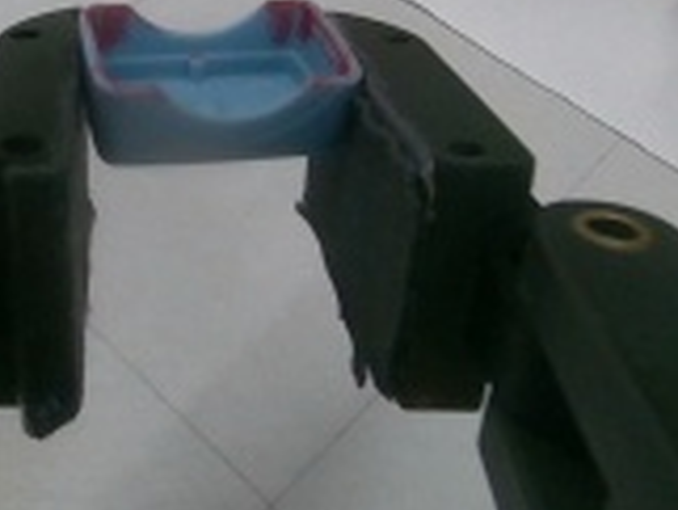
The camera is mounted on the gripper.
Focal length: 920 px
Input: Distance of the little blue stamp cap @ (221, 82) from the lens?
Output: The little blue stamp cap @ (221, 82) sits about 7.9 centimetres away.
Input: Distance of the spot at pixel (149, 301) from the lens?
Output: The spot at pixel (149, 301) sits about 15.5 centimetres away.
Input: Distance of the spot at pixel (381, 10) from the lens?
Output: The spot at pixel (381, 10) sits about 19.6 centimetres away.
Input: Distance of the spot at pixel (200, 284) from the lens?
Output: The spot at pixel (200, 284) sits about 15.8 centimetres away.
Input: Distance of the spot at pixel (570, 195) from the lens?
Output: The spot at pixel (570, 195) sits about 17.7 centimetres away.
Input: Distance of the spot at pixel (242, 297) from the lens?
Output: The spot at pixel (242, 297) sits about 15.8 centimetres away.
